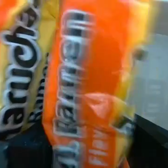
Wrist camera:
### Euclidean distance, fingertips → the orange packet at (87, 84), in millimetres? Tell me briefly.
The gap between the jaw tips and the orange packet at (87, 84) is about 53 mm.

